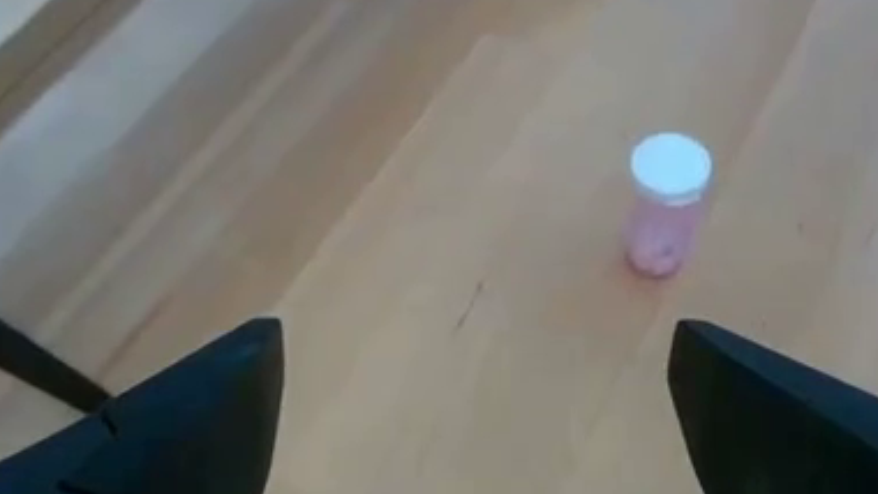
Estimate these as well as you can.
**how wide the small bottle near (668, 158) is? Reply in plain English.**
The width across the small bottle near (668, 158) works out to 1 inch.

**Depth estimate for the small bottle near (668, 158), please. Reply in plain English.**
The small bottle near (668, 158) has a depth from the camera of 10 inches.

